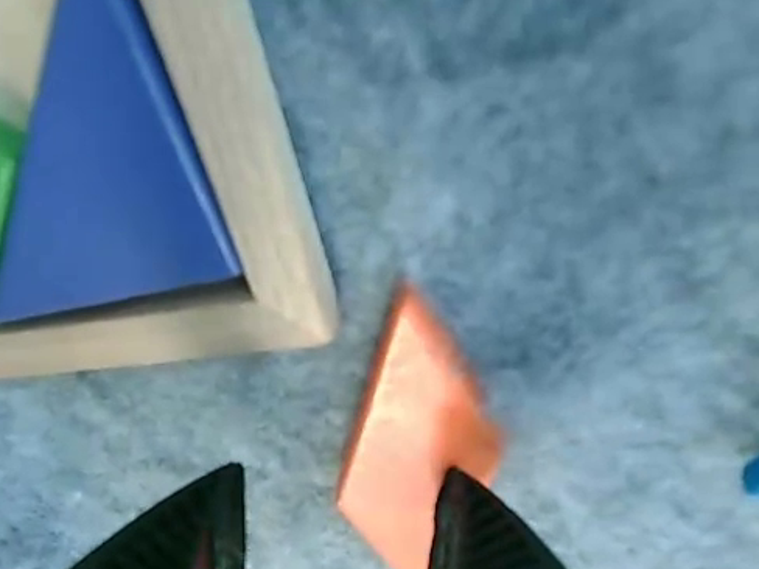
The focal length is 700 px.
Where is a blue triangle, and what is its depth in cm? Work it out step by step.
Pixel: (114, 171)
Endpoints: (55, 13), (117, 302)
Apparent size = √((117 − 55)² + (302 − 13)²) = 296 px
Physical size ≈ 4.1 cm
Depth = focal length × physical size ÷ apparent size = 700 × 4.1 ÷ 296 = 9.7 cm
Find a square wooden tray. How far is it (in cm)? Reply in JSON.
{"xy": [246, 171], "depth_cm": 9.4}
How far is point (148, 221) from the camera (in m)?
0.10
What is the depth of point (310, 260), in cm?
10.2
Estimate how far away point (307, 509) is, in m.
0.15
